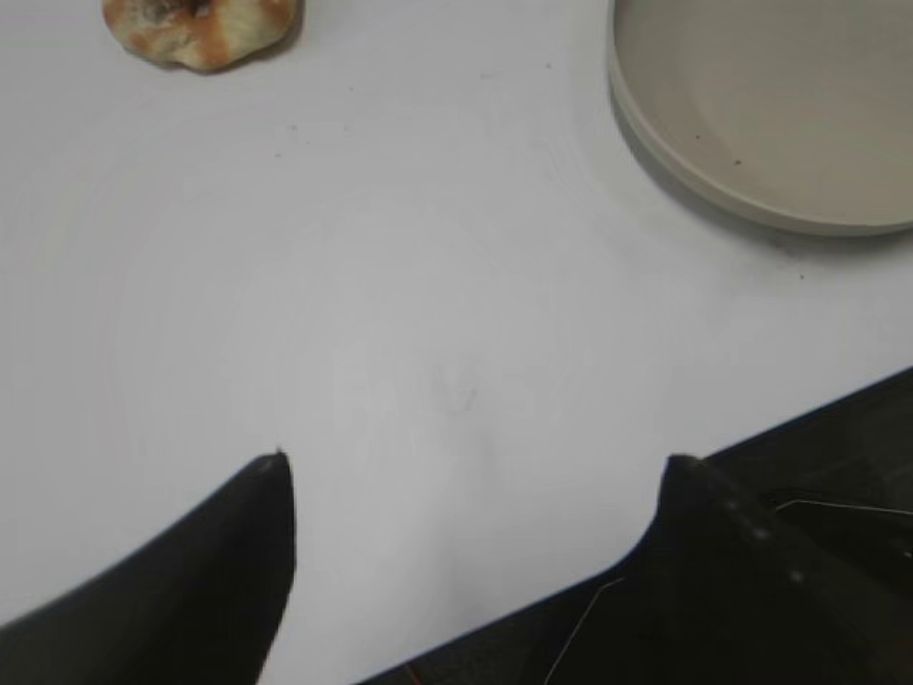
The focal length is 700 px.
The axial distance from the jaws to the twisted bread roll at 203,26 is 30.6 centimeters.
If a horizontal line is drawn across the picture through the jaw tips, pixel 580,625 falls below it.
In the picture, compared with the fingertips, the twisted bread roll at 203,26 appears higher.
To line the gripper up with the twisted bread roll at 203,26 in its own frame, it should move 13.9 centimeters left and 8.3 centimeters up.
